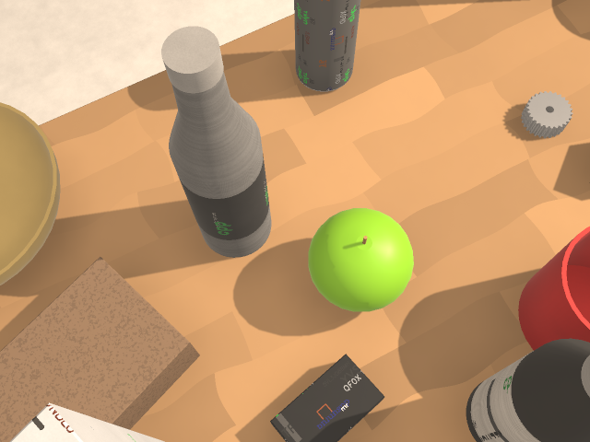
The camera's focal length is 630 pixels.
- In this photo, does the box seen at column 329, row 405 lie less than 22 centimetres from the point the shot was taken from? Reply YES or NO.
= NO.
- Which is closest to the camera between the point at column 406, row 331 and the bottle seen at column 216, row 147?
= bottle seen at column 216, row 147
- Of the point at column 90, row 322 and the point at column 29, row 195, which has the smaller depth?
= point at column 90, row 322
